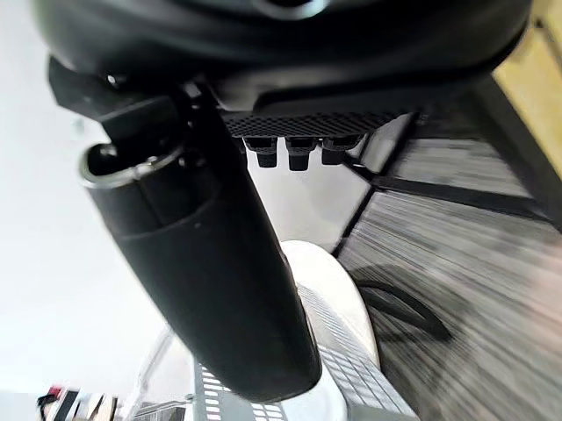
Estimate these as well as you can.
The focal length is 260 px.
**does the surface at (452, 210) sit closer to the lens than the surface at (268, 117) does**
no

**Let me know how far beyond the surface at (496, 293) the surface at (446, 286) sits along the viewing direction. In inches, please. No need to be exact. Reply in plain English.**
Something like 4 in.

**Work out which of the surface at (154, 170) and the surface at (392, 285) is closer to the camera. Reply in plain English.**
The nearer one is the surface at (154, 170).

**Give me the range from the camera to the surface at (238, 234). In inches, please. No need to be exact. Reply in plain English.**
Around 2 in.

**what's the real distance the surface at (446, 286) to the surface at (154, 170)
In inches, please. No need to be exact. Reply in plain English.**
Roughly 34 in in a straight line.

